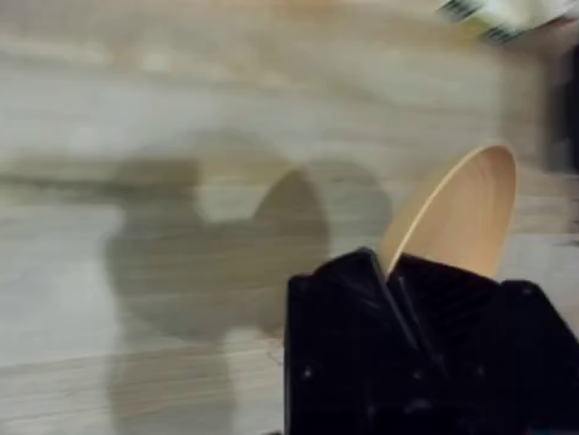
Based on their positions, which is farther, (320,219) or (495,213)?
(320,219)

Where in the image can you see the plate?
[458, 218]

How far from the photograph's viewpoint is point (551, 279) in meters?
0.544

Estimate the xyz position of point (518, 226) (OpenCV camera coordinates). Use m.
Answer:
(0.269, 0.011, 0.524)

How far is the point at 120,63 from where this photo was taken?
1.164ft

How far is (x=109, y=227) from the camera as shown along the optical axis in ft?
1.146

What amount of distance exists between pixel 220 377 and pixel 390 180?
253 mm

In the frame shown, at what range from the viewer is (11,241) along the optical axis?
32.3 cm

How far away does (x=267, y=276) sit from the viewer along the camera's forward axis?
1.312 feet

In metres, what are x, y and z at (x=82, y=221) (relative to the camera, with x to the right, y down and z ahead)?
(-0.163, 0.003, 0.342)

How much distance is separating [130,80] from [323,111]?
177 mm

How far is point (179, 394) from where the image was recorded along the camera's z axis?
36.7cm

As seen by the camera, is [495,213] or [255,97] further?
[255,97]

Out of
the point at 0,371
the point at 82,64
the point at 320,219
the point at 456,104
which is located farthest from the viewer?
the point at 456,104

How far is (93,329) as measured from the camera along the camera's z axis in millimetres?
342

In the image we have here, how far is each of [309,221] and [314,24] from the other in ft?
0.618

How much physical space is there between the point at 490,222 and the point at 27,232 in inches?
12.62

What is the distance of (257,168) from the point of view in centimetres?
39.9
